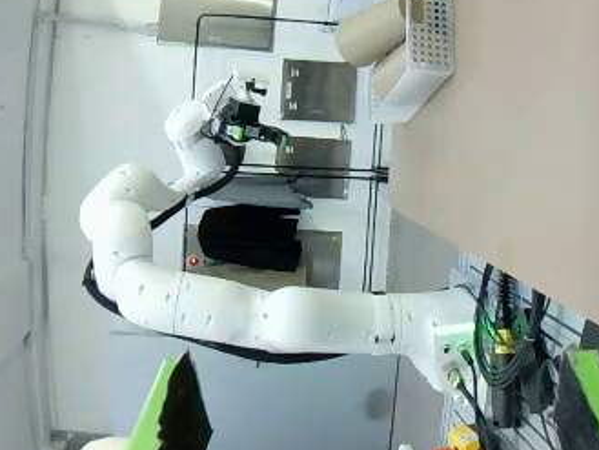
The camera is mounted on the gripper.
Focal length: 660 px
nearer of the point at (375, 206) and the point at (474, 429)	the point at (474, 429)
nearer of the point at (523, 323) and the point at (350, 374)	the point at (523, 323)
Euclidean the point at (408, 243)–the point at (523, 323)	3.16 m
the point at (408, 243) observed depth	4.07 m
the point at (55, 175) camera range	4.31 m
